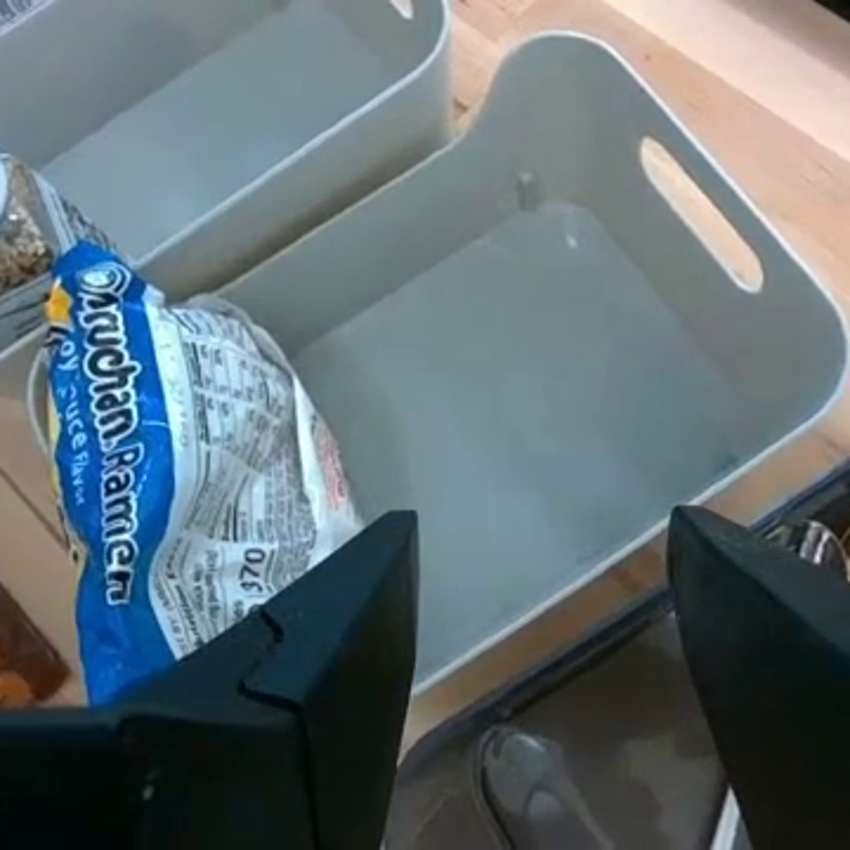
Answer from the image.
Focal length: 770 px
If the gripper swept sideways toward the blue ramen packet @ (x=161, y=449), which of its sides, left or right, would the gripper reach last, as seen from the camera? Left
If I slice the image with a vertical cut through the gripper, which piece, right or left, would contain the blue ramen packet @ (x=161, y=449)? Left
